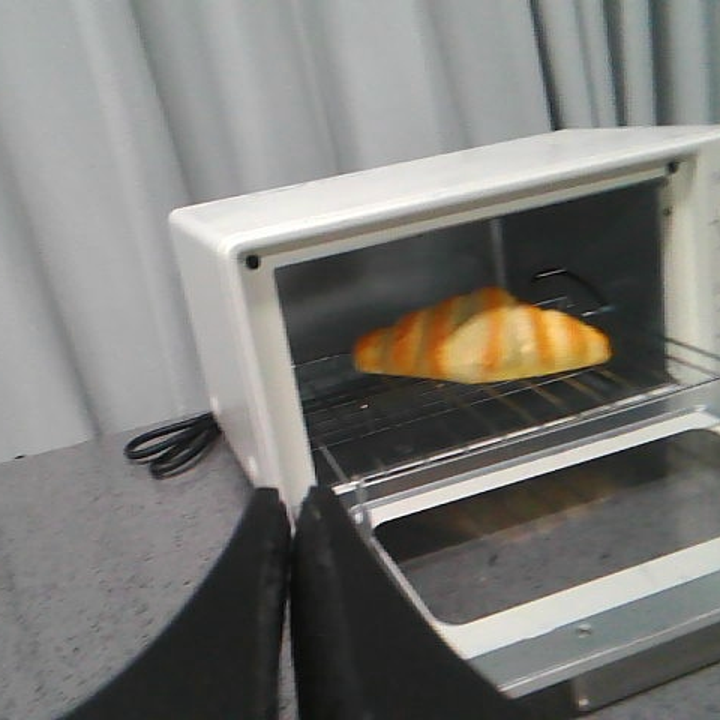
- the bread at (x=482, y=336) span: 5.7 inches.
